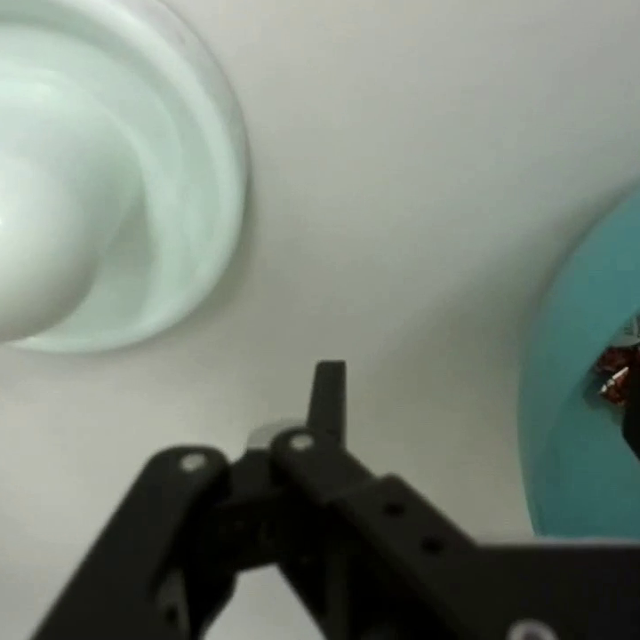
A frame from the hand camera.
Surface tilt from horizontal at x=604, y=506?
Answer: ~68 degrees
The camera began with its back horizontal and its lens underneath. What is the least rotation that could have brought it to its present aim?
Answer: ~35 degrees
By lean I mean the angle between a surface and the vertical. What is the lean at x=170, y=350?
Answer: ~90 degrees
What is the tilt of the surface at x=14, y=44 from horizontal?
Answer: ~4 degrees
